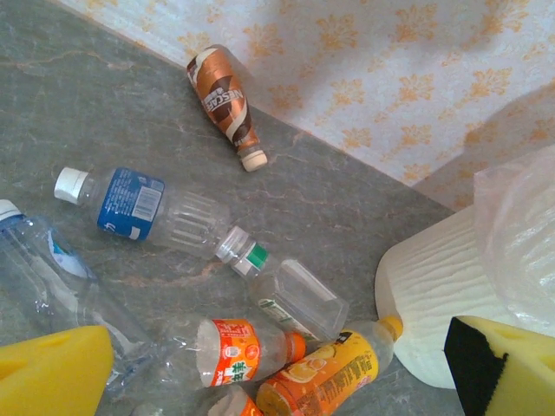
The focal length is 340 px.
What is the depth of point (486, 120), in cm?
51.2
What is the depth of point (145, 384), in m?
0.31
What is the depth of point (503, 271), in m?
0.31
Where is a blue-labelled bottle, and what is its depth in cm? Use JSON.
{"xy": [58, 295], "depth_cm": 26.0}
